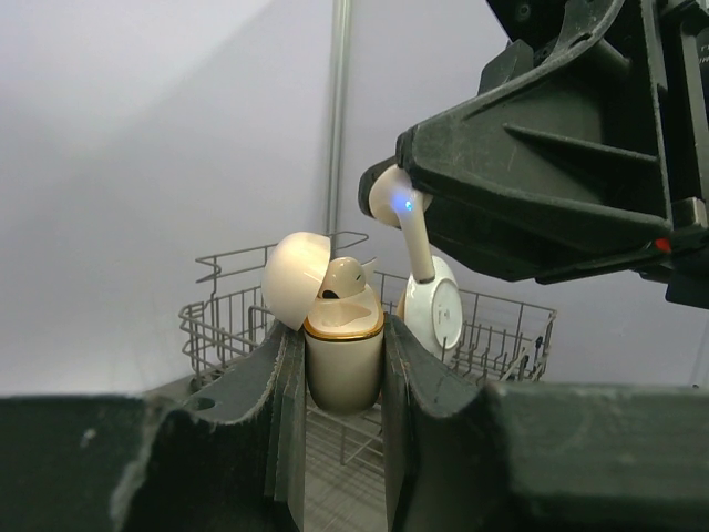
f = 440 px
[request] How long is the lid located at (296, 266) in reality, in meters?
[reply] 0.024
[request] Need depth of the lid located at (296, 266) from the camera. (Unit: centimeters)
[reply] 10.8
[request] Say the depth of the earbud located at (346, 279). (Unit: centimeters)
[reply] 12.2
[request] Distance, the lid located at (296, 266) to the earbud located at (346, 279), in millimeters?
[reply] 18
